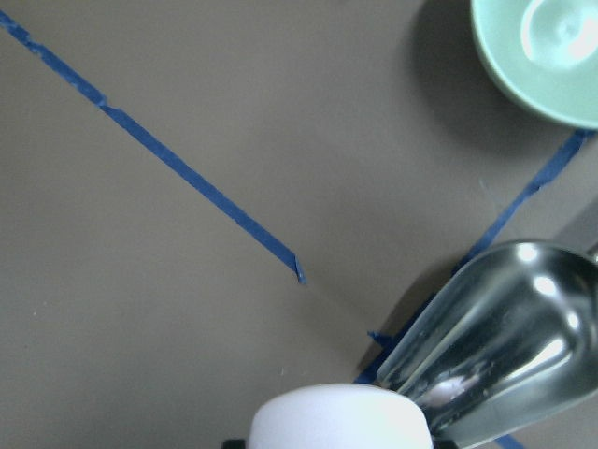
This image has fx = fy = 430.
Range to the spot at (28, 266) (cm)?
~33.7 cm
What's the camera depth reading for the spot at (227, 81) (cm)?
~30.1 cm
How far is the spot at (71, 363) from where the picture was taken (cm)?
~33.6 cm
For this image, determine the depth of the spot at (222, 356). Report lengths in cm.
~31.4 cm
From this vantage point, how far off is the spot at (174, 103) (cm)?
~30.8 cm
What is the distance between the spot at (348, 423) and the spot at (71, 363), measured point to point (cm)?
~29.2 cm
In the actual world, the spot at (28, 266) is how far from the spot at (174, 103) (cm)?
~17.3 cm
